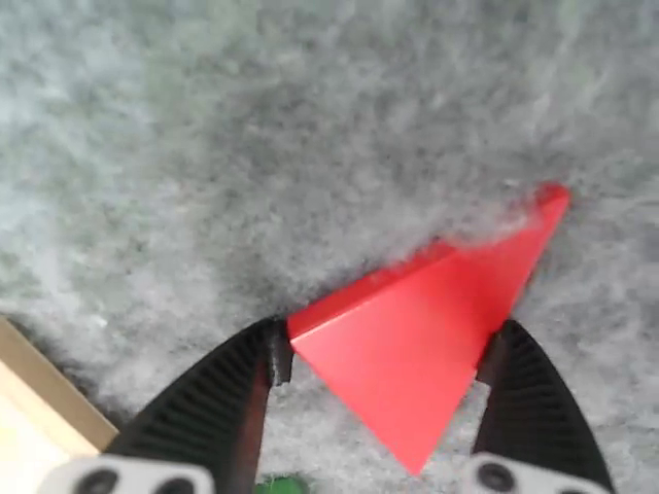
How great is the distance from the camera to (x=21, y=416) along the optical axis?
118mm

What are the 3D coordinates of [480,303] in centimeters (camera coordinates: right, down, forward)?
(3.1, 1.2, 10.1)

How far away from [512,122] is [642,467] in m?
0.124

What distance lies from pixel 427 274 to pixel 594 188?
0.037 m

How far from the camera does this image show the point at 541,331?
11.2 cm

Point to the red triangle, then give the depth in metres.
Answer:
[412, 354], 0.104 metres

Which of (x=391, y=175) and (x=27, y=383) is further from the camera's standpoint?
(x=27, y=383)

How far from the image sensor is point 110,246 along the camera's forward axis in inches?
3.81

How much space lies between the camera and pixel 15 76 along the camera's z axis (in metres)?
0.079

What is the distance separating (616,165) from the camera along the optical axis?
90mm

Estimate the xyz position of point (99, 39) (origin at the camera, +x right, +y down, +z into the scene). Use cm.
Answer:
(-3.9, -3.4, 7.6)

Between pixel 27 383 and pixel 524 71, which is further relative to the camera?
pixel 27 383

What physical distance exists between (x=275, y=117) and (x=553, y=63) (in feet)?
0.160

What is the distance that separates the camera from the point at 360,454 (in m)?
0.136

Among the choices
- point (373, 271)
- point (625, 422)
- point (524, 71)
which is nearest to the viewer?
point (524, 71)

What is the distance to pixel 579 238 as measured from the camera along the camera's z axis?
0.099 m

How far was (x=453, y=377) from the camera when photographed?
0.109 meters

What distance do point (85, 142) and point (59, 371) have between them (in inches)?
2.47
